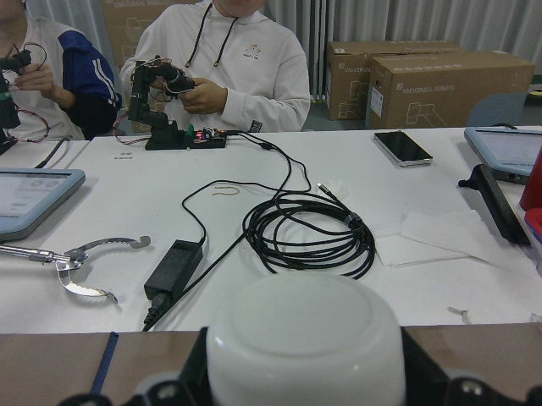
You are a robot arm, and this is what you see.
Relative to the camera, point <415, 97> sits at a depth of 238.5 centimetres.
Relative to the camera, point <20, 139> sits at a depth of 103.0 centimetres.
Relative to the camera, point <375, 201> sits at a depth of 76.1 centimetres.
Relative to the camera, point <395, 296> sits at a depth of 56.7 centimetres.
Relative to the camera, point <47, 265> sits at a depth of 63.8 centimetres.
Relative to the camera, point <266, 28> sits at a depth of 123.1 centimetres.
